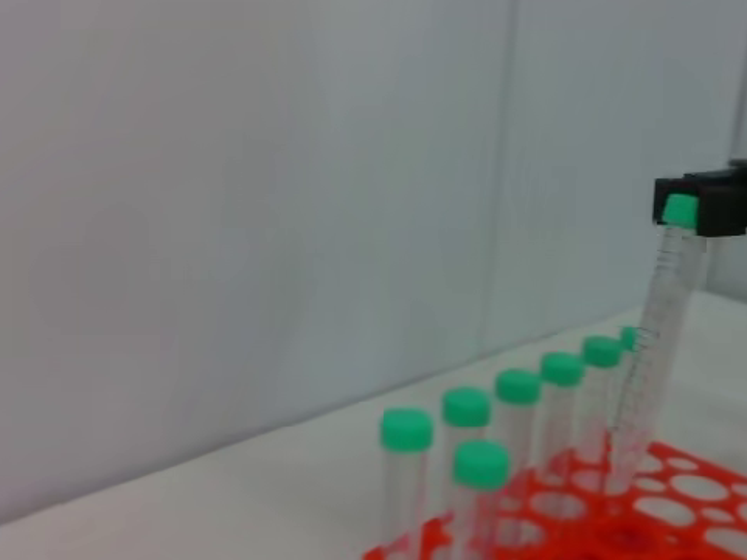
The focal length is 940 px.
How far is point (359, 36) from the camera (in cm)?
55.9
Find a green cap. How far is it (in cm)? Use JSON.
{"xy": [480, 461], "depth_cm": 34.4}
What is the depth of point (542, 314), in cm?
80.0
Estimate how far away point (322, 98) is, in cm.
55.3
